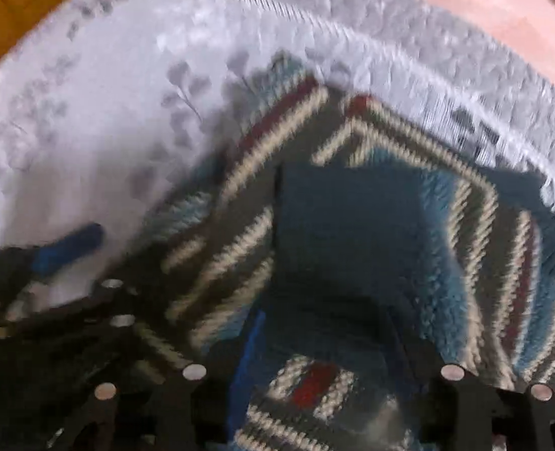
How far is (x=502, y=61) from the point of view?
0.23 metres

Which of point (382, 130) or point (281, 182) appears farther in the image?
point (382, 130)

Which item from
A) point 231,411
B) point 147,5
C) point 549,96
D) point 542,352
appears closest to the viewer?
point 231,411

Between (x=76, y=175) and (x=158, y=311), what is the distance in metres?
0.15

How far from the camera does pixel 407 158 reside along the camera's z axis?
0.18 meters

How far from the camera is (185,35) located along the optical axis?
26.7cm

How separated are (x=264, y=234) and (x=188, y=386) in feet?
0.31

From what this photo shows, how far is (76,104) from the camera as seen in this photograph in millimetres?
254

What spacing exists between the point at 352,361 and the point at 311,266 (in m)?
0.05

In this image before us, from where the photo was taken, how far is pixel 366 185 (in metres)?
0.15

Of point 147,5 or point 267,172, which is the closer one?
point 267,172

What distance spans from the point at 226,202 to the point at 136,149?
11.8cm

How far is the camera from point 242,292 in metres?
0.16

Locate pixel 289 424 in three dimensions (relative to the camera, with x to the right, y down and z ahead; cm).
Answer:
(0.3, 10.5, 14.1)

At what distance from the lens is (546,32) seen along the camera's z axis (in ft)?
0.87

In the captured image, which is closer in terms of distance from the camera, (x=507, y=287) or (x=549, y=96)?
(x=507, y=287)

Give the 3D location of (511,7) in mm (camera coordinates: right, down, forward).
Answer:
(339, -349, 283)

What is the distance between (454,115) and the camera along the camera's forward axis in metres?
0.21

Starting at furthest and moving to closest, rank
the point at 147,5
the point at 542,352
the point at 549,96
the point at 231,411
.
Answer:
the point at 147,5
the point at 549,96
the point at 542,352
the point at 231,411

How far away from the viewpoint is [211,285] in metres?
0.16

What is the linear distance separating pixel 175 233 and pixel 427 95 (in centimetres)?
21.4

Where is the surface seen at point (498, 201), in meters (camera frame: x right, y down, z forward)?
(0.122, -0.015, 0.141)

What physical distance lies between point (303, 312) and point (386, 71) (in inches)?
8.08
